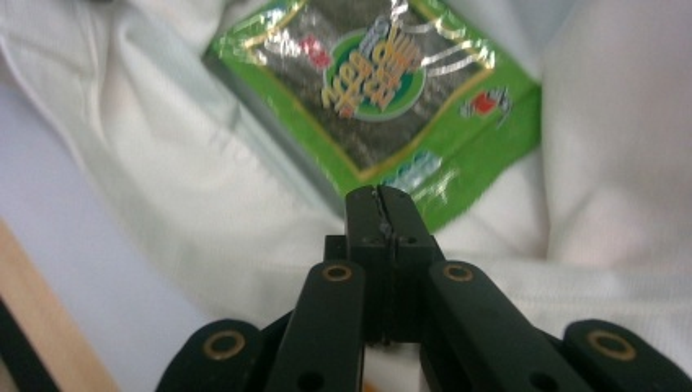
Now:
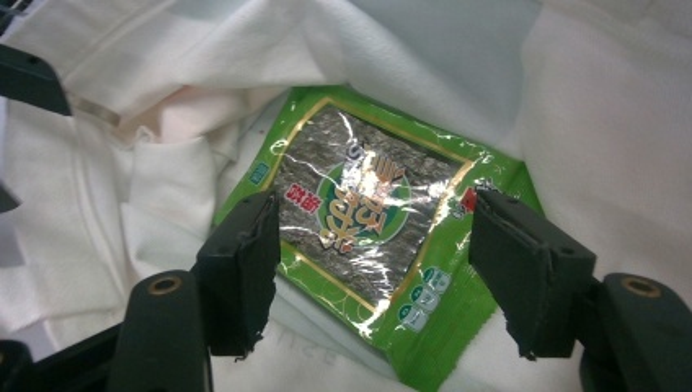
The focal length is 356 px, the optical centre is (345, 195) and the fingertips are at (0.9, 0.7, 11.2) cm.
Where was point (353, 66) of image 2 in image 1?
out of view
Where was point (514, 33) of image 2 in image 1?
out of view
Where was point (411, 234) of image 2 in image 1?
[414, 117]
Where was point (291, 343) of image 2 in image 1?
[257, 168]
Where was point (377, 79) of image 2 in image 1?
out of view
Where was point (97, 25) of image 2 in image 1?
out of view
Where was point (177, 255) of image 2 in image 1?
[169, 57]
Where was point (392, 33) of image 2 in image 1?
out of view
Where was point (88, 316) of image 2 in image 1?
[53, 61]
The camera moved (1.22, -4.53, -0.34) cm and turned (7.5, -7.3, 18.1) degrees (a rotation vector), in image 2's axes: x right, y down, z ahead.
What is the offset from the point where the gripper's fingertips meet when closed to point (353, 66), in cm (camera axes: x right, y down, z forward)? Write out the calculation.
Same point in image 1: out of view, so can't triangulate
Estimated depth ≈ 18.1 cm
Right of the camera = (x - centre x) · depth / focal length = (353 - 345) · 18.1 / 356 = 0.4 cm
Down from the camera = (y - centre y) · depth / focal length = (66 - 195) · 18.1 / 356 = -6.6 cm
Offset = (right, down, depth) - fingertips = (0.4, -6.6, 18.1) - (0.9, 0.7, 11.2) = (-0.5, -7.3, 6.9) cm
If I closed now, would that point be between the fingertips? no
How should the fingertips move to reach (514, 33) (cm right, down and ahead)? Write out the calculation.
Same point in image 1: out of view, so can't triangulate
Estimated depth ≈ 13.9 cm
Right of the camera = (x - centre x) · depth / focal length = (514 - 345) · 13.9 / 356 = 6.6 cm
Down from the camera = (y - centre y) · depth / focal length = (33 - 195) · 13.9 / 356 = -6.3 cm
Offset = (right, down, depth) - fingertips = (6.6, -6.3, 13.9) - (0.9, 0.7, 11.2) = (5.7, -7.0, 2.7) cm
If I closed now, would that point be between the fingertips? no
